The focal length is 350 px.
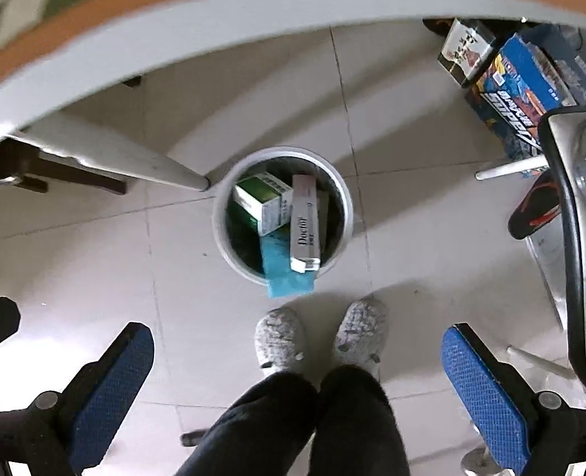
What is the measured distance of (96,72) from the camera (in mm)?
209

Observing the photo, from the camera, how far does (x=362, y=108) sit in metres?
0.843

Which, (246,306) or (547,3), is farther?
(246,306)

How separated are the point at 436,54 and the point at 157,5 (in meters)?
0.902

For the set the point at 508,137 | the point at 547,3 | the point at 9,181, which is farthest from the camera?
the point at 508,137

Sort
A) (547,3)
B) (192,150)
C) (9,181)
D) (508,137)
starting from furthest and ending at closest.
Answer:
(192,150)
(508,137)
(9,181)
(547,3)

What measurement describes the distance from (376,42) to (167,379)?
1140 millimetres

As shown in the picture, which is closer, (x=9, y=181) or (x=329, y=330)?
(x=9, y=181)

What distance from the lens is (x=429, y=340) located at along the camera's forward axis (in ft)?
2.649

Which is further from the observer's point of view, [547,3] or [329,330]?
[329,330]

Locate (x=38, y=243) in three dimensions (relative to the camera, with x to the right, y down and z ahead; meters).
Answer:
(-0.917, 0.029, 1.002)

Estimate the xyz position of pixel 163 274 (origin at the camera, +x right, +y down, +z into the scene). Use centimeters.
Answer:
(-36.2, 10.4, 91.8)

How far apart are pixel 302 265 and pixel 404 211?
38.0 centimetres

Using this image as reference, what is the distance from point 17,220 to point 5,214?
96mm

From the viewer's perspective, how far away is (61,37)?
16.1 centimetres

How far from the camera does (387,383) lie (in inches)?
32.30

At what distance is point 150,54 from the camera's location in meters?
0.204

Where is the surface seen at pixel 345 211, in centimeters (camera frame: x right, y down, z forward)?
(9.0, -4.4, 58.4)

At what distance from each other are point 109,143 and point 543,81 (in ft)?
2.527

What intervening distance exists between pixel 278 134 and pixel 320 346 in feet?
1.824

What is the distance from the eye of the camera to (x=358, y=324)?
2.518 feet

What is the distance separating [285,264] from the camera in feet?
1.926

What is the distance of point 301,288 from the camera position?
583 millimetres
